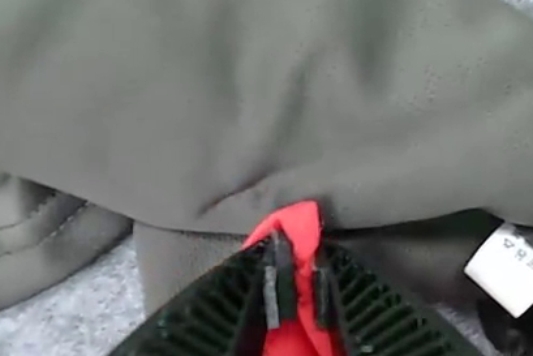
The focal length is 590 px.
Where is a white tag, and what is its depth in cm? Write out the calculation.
Location: (504, 266)
Edges: (489, 292), (532, 249)
Span in the image = sqrt((532 - 489)**2 + (292 - 249)**2) = 61 px
Real span ~ 1.4 cm
Depth = focal length * real span / span in the image = 590 * 1.4 / 61 = 13.5 cm
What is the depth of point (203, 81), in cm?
14.1
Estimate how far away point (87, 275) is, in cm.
15.6
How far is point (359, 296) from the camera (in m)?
0.107
